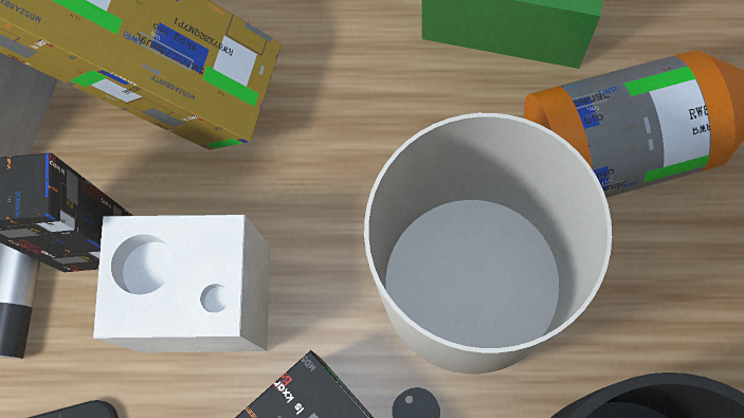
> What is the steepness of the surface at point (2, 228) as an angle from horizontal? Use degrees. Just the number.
90
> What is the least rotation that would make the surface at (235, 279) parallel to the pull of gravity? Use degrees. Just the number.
89
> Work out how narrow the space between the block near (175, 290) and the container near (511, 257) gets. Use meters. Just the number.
0.059
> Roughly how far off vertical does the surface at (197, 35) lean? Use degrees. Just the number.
47
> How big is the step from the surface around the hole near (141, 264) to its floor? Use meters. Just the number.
0.015
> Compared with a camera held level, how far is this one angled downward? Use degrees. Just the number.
74
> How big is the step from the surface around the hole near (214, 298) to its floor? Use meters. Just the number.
0.008
